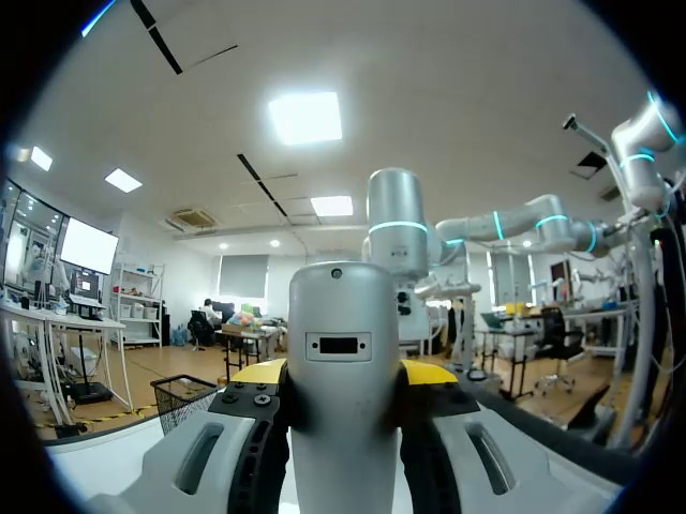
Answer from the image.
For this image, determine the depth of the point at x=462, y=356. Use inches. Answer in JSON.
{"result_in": 78.9}
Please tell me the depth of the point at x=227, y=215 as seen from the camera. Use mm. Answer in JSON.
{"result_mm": 3639}
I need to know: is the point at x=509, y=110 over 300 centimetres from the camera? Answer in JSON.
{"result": false}
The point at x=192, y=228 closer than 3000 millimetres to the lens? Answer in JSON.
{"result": false}
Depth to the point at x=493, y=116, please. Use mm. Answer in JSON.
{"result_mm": 1495}
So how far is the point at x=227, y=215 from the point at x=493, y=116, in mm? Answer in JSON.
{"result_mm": 4211}
